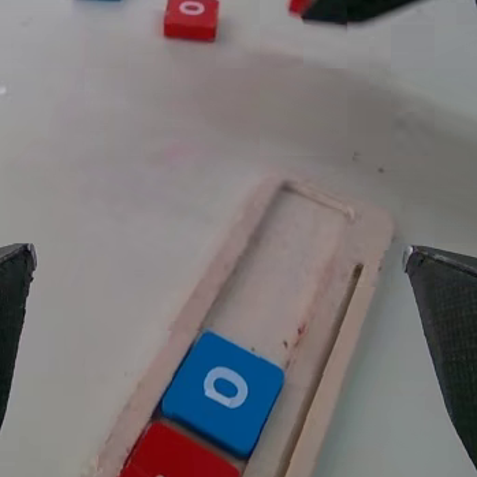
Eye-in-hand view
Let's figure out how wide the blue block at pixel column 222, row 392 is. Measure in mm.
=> 31 mm
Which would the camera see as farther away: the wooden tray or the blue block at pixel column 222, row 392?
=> the wooden tray
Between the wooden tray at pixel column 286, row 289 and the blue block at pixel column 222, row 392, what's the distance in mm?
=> 53 mm
